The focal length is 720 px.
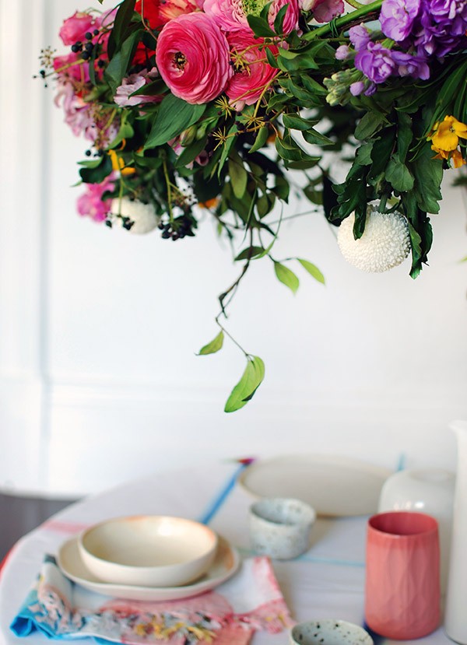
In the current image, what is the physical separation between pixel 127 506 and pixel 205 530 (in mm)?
278

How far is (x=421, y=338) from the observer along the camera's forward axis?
217 centimetres

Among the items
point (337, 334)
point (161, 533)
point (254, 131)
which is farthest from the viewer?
point (337, 334)

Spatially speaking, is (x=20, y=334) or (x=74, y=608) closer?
(x=74, y=608)

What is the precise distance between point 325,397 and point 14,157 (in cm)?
127

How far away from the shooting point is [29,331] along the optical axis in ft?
7.93

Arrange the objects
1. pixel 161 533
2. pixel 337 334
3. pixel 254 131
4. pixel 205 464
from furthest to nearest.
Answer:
pixel 337 334 → pixel 205 464 → pixel 161 533 → pixel 254 131

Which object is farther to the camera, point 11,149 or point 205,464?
point 11,149

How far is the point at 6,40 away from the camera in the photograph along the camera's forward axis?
2.34 metres

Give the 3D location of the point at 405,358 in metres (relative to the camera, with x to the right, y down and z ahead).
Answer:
(0.52, 0.11, 2.18)

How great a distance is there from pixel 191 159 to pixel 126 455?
1756 millimetres

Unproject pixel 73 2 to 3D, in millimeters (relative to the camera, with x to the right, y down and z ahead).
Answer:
(-500, -1000, 2258)

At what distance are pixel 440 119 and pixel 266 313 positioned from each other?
1614mm

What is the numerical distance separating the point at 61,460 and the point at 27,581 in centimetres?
147

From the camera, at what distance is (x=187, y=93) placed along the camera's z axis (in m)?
0.73

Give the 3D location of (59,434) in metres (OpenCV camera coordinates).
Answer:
(-0.59, 0.38, 2.45)

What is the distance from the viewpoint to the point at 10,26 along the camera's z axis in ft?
7.59

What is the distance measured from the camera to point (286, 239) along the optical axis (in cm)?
221

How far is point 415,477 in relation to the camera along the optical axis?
3.60 feet

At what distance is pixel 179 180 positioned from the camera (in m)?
1.40

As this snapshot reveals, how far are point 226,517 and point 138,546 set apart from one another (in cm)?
24

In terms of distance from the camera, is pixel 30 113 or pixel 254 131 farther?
pixel 30 113

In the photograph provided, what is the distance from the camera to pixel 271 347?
89.6 inches
